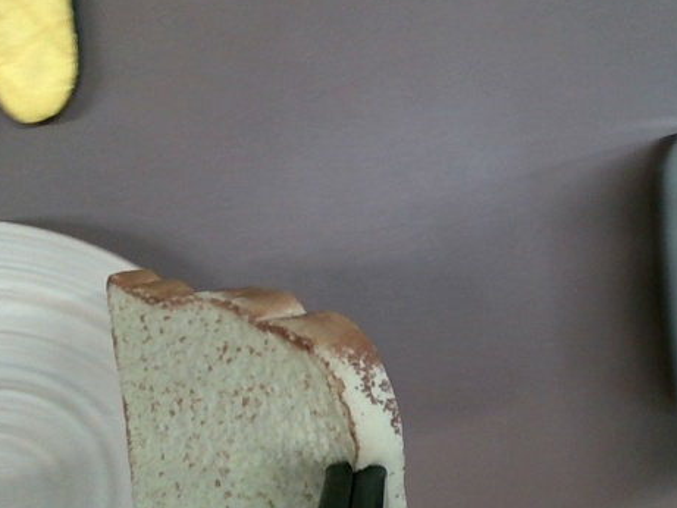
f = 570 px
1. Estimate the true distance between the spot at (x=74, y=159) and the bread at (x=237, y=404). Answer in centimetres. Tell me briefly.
Taking depth into account, the spot at (x=74, y=159) and the bread at (x=237, y=404) are 22.4 cm apart.
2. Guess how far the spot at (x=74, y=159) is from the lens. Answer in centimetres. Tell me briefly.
The spot at (x=74, y=159) has a depth from the camera of 33.6 cm.
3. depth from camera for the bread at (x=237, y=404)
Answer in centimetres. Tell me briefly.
Relative to the camera, the bread at (x=237, y=404) sits at a depth of 17.3 cm.
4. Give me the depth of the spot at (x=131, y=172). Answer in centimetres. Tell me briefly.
The distance from the camera to the spot at (x=131, y=172) is 34.2 cm.
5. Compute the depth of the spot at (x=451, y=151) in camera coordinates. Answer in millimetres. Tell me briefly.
The spot at (x=451, y=151) has a depth from the camera of 386 mm.
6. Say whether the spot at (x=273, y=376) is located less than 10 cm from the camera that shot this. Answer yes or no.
no
